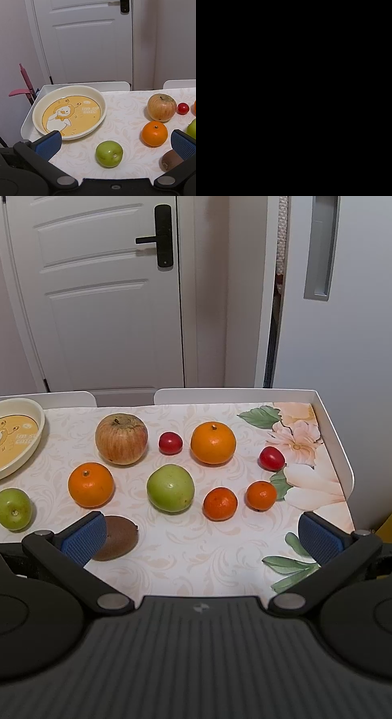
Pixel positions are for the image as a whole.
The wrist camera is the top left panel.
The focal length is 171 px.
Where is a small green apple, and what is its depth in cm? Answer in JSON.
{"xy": [109, 154], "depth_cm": 30.7}
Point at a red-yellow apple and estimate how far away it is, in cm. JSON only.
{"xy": [161, 107], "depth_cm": 38.6}
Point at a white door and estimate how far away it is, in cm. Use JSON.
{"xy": [82, 10], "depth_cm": 114.9}
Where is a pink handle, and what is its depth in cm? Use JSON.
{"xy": [26, 80], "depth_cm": 60.1}
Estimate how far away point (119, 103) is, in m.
0.486
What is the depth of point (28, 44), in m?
1.187
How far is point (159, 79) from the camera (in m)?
1.320
